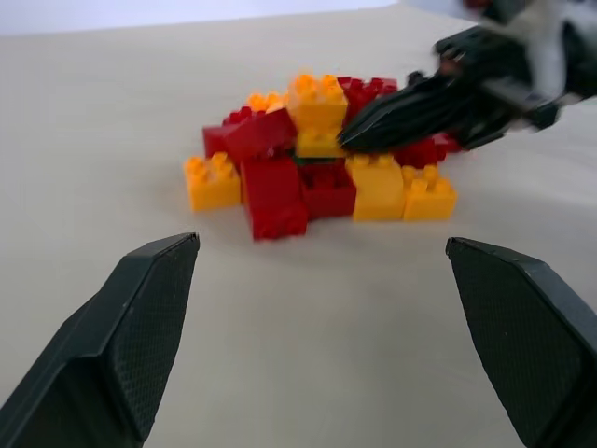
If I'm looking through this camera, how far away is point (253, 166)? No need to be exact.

21 cm

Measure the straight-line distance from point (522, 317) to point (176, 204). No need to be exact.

21 cm

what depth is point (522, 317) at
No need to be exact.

7 cm

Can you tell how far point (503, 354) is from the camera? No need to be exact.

8 cm

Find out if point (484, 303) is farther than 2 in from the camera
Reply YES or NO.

YES

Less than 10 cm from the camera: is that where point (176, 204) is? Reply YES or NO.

NO

